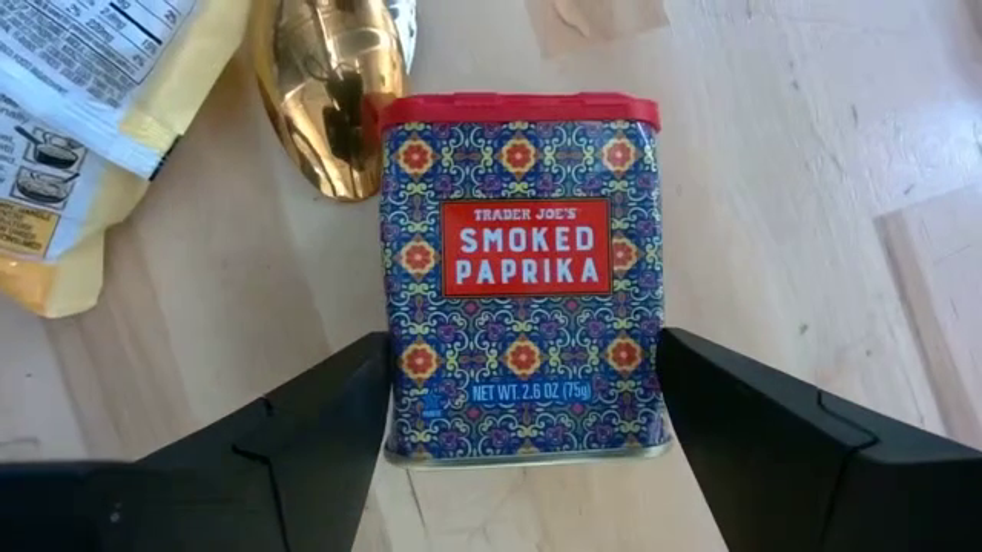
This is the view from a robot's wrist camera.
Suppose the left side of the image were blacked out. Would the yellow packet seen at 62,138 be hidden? yes
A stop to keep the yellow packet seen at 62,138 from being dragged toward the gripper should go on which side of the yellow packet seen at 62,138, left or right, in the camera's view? right
